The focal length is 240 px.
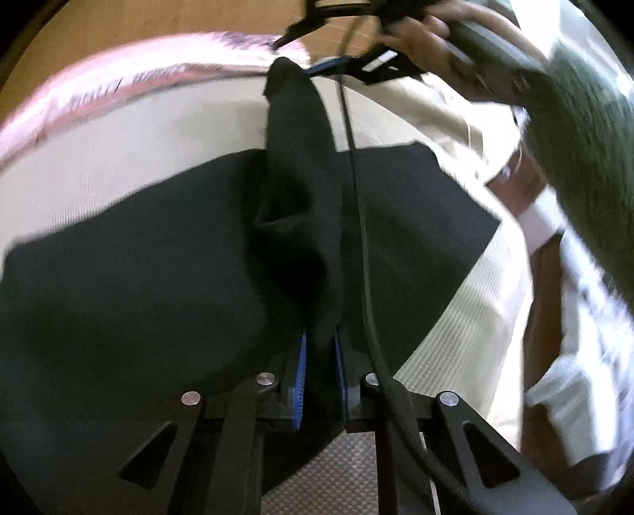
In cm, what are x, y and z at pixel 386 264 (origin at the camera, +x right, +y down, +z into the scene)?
(5.1, -0.2, 17.6)

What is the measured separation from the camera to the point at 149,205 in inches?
5.64

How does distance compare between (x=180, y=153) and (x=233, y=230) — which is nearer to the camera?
(x=233, y=230)

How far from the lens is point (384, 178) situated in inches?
9.49

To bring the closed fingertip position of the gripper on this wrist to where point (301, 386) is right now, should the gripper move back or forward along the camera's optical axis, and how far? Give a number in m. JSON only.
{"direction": "back", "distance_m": 0.055}

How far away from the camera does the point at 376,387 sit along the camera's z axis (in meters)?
0.072

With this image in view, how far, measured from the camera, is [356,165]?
239 mm

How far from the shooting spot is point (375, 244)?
18.3cm

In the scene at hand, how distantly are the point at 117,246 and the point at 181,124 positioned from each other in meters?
0.188

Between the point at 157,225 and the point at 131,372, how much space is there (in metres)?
0.097

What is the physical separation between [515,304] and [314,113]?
285 millimetres

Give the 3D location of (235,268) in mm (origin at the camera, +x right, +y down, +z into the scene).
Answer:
(-50, 0, 142)

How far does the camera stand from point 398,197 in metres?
0.229

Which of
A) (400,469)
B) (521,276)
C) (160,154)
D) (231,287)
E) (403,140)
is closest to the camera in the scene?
(400,469)

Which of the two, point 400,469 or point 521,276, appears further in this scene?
point 521,276

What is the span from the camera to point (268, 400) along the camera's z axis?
0.226ft

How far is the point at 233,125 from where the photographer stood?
0.240 metres

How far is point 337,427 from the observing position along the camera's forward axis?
104 millimetres

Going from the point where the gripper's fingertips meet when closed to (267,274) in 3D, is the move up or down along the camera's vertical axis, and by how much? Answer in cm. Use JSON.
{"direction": "up", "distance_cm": 3.1}

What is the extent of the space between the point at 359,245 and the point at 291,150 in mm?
84

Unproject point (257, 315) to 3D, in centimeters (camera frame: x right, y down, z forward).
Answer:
(-3.4, 2.6, 13.0)

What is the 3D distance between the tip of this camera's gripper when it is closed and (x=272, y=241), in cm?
5.9

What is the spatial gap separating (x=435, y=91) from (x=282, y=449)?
1025 millimetres

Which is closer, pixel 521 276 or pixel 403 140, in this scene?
pixel 521 276

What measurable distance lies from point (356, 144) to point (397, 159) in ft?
0.186

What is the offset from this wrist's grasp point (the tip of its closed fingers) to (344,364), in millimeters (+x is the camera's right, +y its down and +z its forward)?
(10, 2, -44)

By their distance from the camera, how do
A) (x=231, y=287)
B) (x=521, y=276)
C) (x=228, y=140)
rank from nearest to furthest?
1. (x=231, y=287)
2. (x=228, y=140)
3. (x=521, y=276)
